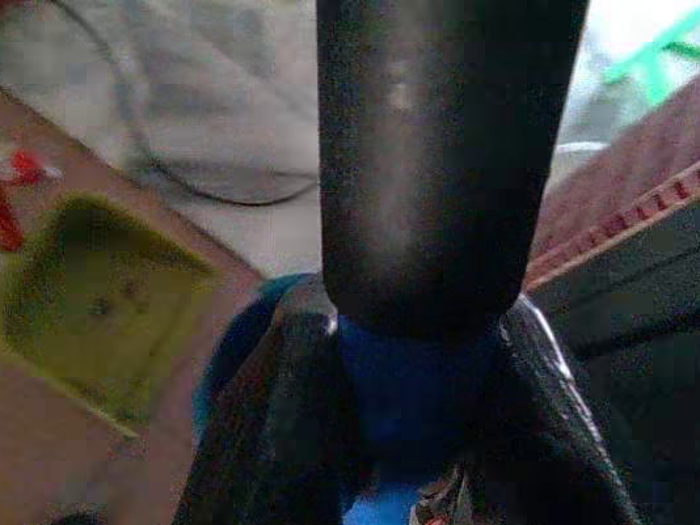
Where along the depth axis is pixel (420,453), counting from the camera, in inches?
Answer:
That's 3.0 in.
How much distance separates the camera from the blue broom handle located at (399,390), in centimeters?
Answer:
6.6 cm or so.
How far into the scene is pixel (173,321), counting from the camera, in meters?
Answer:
Pixel (173,321) sits about 0.818 m away.
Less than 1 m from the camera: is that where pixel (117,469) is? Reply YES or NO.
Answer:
YES
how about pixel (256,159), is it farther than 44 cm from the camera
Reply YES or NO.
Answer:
YES
